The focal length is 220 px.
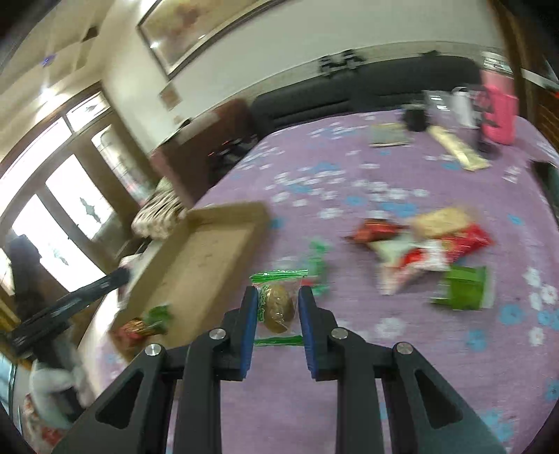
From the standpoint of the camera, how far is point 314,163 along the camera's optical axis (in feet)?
1.379

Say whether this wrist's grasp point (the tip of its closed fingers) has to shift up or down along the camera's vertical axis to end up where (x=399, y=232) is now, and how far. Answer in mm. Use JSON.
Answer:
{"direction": "up", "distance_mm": 41}

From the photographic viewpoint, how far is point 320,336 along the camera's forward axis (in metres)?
0.077

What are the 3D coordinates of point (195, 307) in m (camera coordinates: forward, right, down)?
(0.270, -0.115, 0.098)

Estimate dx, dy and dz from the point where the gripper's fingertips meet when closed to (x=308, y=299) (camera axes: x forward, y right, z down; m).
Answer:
(-0.027, 0.014, -0.006)

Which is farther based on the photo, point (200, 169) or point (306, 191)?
point (200, 169)

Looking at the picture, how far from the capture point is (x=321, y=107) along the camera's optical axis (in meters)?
1.250

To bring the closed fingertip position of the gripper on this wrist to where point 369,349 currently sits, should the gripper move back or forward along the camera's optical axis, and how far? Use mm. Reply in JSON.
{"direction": "back", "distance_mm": 63}

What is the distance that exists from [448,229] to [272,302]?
0.675ft

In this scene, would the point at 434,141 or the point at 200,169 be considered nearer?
the point at 434,141

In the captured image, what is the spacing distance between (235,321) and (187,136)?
4.876ft

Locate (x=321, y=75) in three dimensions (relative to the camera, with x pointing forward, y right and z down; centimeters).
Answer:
(115.6, 29.5, -110.5)

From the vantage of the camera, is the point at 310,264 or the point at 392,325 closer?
the point at 392,325

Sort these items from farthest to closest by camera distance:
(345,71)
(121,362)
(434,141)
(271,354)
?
1. (345,71)
2. (434,141)
3. (121,362)
4. (271,354)

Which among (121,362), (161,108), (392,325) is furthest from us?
(161,108)

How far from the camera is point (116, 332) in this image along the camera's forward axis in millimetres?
269

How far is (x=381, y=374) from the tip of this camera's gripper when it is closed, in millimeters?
79

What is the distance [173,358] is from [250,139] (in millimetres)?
1722

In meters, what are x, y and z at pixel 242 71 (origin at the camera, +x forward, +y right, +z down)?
(1.451, -0.318, -1.441)

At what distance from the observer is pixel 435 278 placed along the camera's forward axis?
0.543ft

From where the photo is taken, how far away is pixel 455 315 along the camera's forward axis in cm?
13.2

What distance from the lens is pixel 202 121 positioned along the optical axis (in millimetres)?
1348

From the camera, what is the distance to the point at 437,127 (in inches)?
11.55

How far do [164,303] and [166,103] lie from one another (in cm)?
266.3

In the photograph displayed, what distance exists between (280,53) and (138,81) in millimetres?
1978

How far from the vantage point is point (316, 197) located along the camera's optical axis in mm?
333

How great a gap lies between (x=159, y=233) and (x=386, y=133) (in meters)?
2.198
